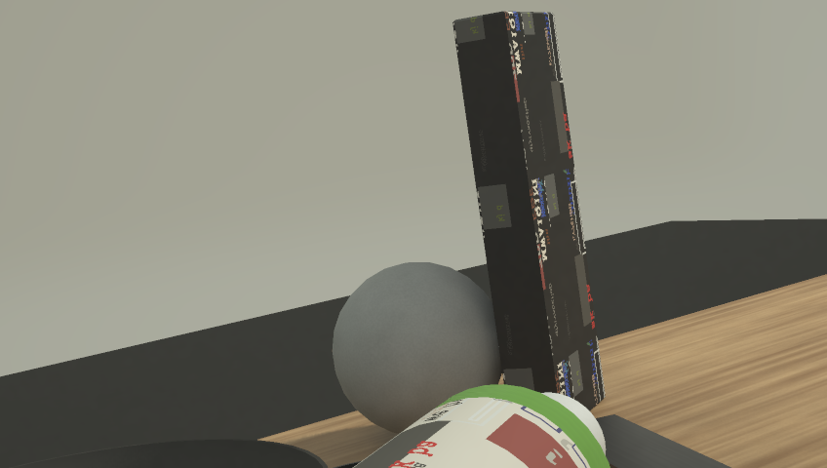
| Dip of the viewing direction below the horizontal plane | 5° |
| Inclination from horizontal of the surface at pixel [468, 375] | 77° |
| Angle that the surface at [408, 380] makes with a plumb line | 11° |
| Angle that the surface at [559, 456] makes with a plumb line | 37° |
